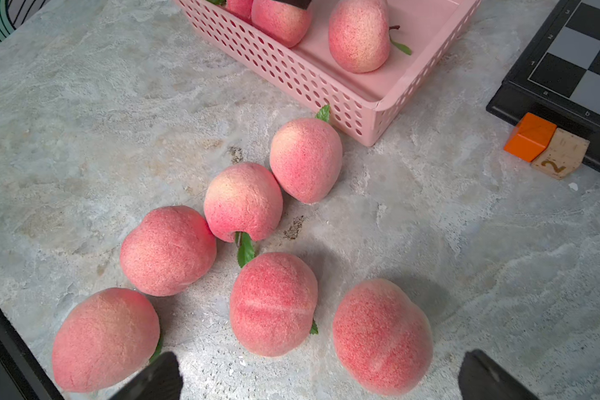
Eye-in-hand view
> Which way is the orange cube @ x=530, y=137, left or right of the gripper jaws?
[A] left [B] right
[B]
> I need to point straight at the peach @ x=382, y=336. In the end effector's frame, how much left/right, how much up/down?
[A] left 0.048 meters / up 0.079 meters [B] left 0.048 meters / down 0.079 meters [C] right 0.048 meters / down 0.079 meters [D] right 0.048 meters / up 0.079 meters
[C]
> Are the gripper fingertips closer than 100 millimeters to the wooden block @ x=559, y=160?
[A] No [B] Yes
[A]
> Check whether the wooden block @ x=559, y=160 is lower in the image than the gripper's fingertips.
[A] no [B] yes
[A]
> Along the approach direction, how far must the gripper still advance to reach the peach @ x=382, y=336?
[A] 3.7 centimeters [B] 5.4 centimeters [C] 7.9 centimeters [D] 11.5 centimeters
[C]
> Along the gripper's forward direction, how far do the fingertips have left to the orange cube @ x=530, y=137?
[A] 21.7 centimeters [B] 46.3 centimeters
[A]
